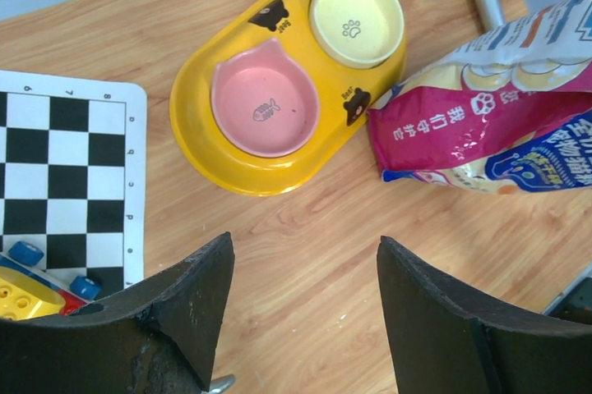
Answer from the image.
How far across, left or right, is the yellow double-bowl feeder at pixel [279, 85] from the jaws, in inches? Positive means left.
1.4
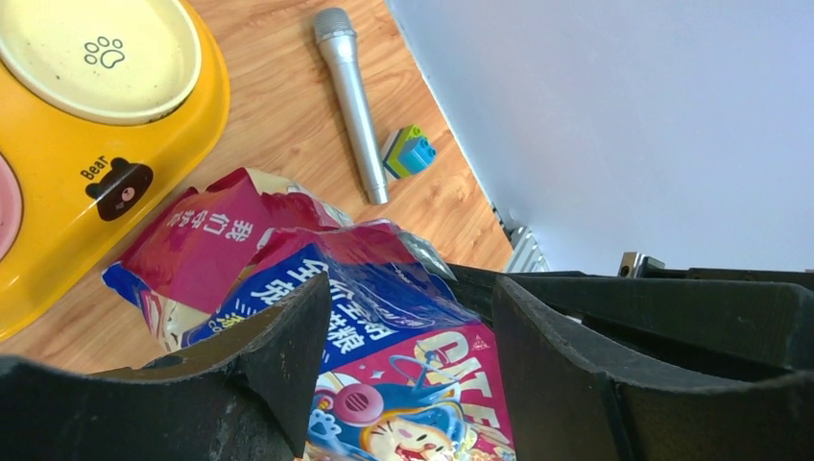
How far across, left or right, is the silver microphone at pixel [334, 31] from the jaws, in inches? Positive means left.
3.6
